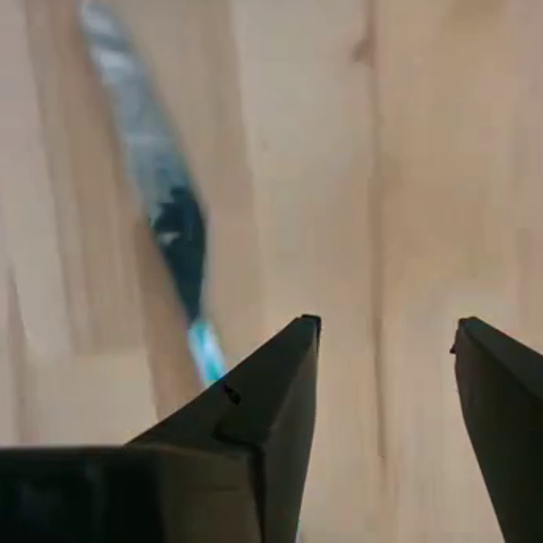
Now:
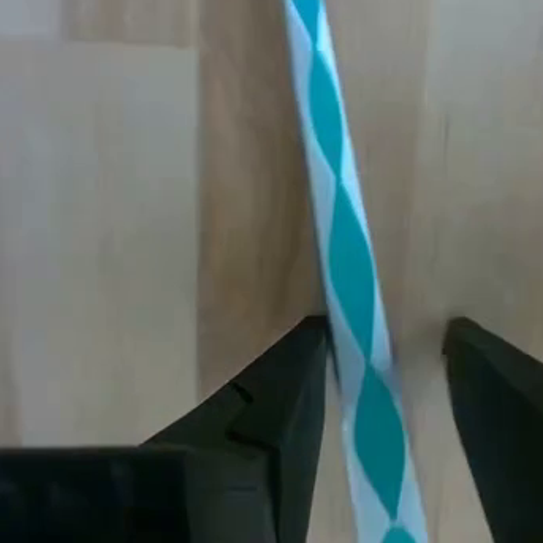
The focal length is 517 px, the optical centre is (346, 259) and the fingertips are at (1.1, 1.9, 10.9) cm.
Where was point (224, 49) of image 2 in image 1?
[160, 346]
